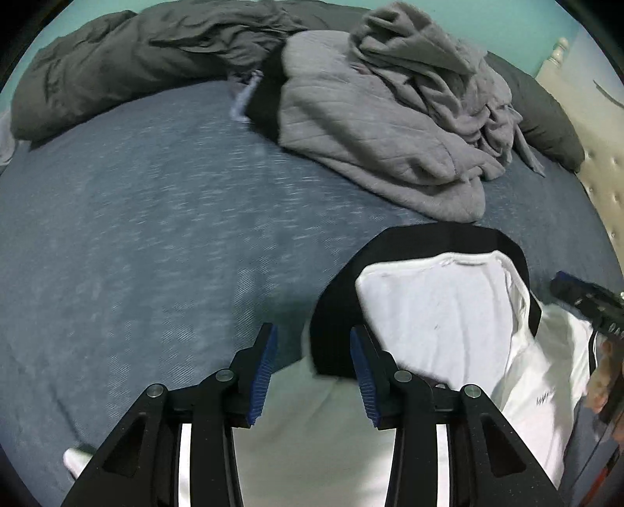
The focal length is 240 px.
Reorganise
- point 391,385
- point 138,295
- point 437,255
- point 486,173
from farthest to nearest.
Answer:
point 486,173
point 437,255
point 138,295
point 391,385

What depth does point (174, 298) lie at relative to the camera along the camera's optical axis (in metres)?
0.155

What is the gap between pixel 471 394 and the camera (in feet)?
0.198

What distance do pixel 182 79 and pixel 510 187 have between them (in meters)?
0.603

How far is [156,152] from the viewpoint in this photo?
0.707 feet

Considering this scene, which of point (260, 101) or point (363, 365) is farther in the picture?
point (260, 101)

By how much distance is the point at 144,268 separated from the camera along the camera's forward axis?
0.161m

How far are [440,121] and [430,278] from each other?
18.6 centimetres

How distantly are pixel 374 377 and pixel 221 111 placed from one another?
0.337m

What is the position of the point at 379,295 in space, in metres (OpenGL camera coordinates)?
(0.049, -0.022, -0.171)

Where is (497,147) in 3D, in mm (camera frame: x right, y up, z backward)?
(292, 186, -262)

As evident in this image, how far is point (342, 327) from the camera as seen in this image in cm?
14.4

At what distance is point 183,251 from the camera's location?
172 mm

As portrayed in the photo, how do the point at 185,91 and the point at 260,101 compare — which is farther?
the point at 185,91

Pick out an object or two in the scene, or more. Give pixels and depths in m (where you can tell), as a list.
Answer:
- black collar (335,327): 0.144 m
- white polo shirt (437,320): 0.175 m
- dark grey duvet (136,58)
- tufted beige headboard (601,156)
- blue-grey bed (136,234): 0.172 m

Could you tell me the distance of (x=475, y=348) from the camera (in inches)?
6.63

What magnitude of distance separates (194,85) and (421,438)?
48.1 centimetres

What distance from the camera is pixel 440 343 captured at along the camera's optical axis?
0.545 ft
